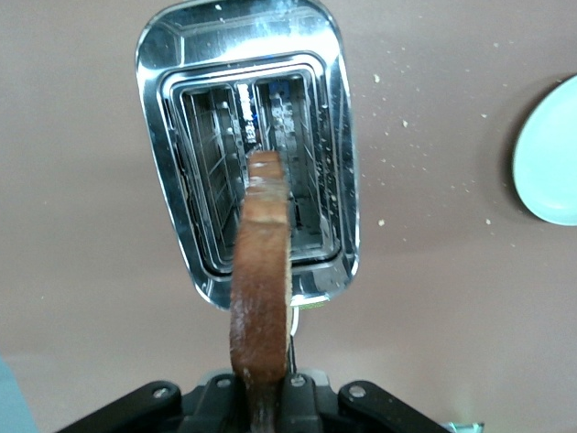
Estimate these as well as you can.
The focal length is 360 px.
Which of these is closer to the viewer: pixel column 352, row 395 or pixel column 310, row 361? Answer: pixel column 352, row 395
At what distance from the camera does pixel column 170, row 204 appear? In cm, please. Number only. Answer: 26.8
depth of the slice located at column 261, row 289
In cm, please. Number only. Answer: 11.1
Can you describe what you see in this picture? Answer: My gripper is holding a slice of bread over a shiny metal two-slot toaster on a crumb-strewn beige surface, with a pale turquoise round object to the right.
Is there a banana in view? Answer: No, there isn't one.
